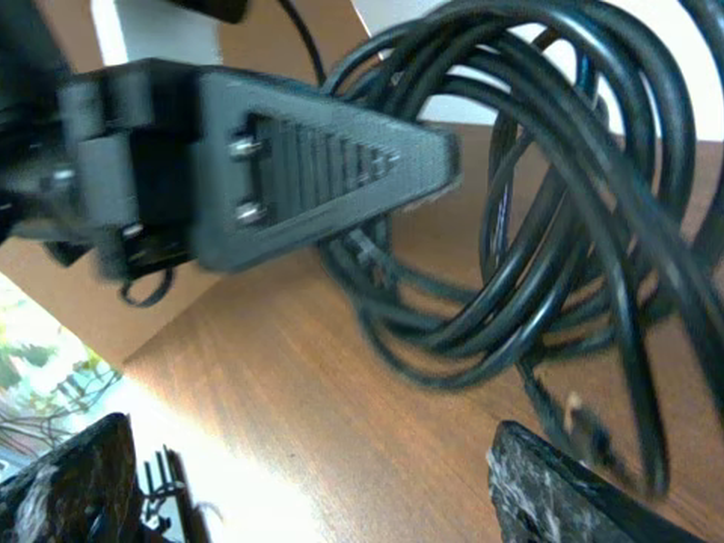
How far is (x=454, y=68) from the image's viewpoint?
0.464ft

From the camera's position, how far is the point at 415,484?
0.46m

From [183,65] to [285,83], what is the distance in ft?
0.11

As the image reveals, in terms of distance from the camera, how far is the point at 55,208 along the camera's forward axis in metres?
0.18

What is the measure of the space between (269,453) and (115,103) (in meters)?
0.51

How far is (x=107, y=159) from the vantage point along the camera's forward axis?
0.14 metres

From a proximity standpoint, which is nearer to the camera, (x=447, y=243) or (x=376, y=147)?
(x=376, y=147)

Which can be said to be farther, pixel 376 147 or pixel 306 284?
pixel 306 284

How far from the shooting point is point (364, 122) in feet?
0.47

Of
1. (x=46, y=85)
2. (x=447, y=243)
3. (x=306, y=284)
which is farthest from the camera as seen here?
(x=306, y=284)

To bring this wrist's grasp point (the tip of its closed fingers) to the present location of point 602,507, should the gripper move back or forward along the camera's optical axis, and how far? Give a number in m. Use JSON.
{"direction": "back", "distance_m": 0.029}

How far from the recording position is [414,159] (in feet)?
0.47

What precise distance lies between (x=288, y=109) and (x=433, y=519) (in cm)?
39.3

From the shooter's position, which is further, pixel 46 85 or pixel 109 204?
pixel 46 85

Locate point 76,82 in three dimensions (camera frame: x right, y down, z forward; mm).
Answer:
(-82, -54, 132)

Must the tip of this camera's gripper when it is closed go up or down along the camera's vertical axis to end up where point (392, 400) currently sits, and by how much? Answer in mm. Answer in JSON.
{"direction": "down", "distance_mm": 108}

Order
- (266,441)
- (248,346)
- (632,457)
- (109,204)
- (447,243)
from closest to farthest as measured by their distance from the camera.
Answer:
(109,204) < (632,457) < (266,441) < (447,243) < (248,346)

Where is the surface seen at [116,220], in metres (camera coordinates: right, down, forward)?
(-0.073, -0.015, 0.139)

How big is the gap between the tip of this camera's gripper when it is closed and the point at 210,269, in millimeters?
89

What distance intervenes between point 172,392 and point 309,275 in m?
0.29

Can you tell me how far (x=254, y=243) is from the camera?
0.518 feet

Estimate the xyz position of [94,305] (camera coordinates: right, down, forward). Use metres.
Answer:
(-0.509, 0.065, 0.884)

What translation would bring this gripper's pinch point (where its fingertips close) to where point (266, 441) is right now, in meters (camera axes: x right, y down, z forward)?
(-0.108, 0.173, 0.495)

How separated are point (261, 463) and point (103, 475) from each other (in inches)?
20.97

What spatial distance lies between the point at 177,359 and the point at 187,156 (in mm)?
763

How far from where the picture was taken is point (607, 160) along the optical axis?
118 mm

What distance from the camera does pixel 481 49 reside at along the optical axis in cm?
13.3
